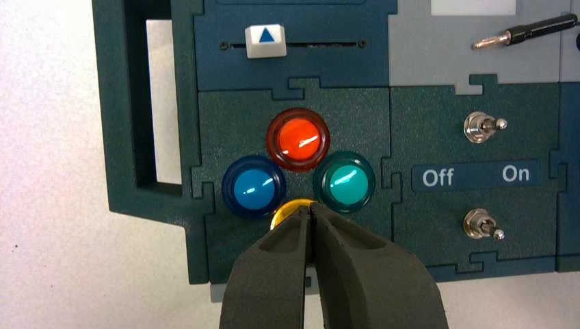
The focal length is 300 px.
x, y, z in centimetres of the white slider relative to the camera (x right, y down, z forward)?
-1.0, -5.7, 13.5
